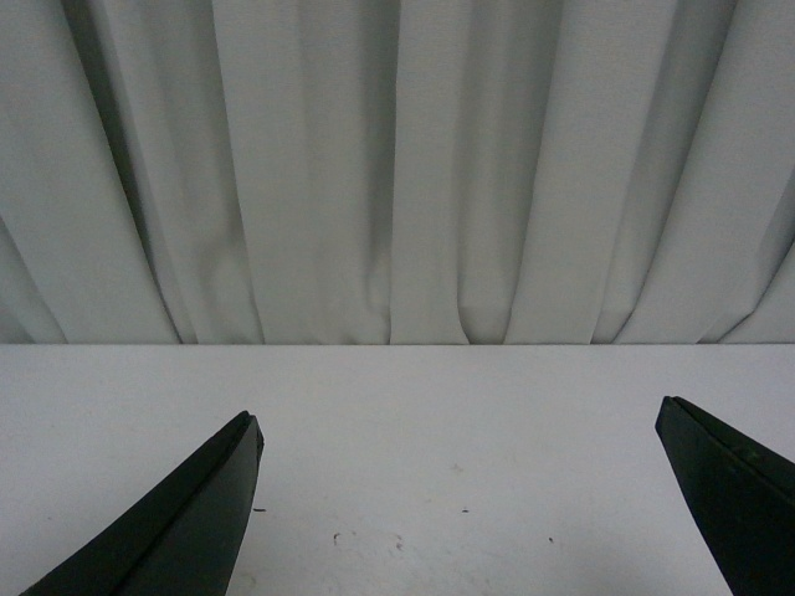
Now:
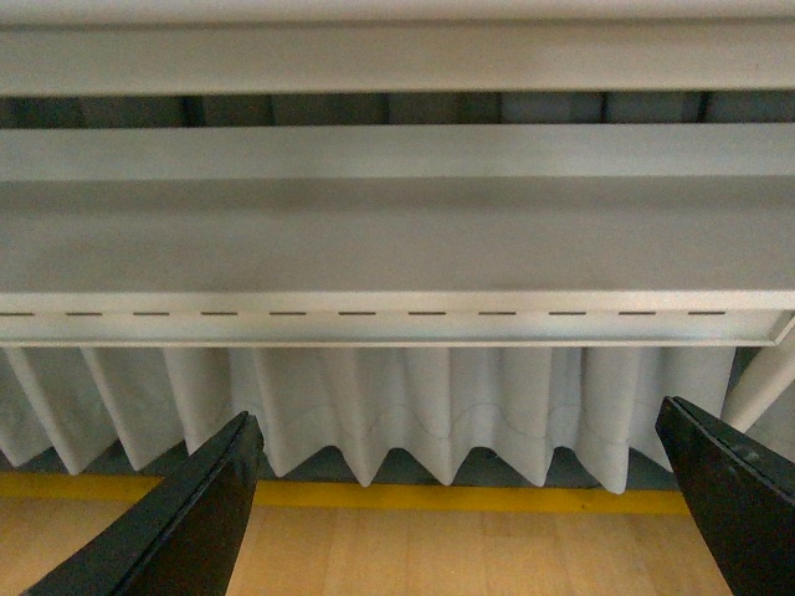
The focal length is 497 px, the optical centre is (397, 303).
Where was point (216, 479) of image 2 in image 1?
on the gripper
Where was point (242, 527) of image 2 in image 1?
on the gripper
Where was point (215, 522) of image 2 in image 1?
on the gripper
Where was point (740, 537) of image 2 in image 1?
on the gripper
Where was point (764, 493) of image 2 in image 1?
on the gripper
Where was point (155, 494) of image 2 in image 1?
on the gripper
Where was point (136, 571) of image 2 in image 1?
on the gripper
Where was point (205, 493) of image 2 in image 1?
on the gripper
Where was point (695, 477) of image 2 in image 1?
on the gripper
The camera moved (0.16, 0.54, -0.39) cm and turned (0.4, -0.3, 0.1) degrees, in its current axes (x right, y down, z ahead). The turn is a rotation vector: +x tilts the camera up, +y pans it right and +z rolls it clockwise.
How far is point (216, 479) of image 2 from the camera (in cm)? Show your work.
Same point in image 1: it moves with the camera, so can't triangulate
Depth by eye ~ 7.9 cm
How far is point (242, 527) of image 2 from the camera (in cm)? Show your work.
Same point in image 1: it moves with the camera, so can't triangulate
Depth by eye ~ 9.1 cm
